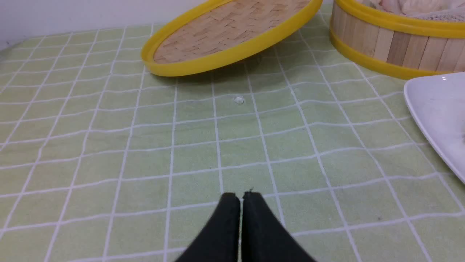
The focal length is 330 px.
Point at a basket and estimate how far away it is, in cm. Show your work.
Position in the image: (407, 47)
Edges: (391, 76), (403, 16)
Apparent size = √((403 - 391)² + (76 - 16)²) = 61 px
Real size ≈ 7.1 cm
Distance = focal length × real size / apparent size = 330 × 7.1 / 61 = 38.4 cm
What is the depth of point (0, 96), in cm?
44.9
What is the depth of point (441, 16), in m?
0.44
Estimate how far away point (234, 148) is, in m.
0.34
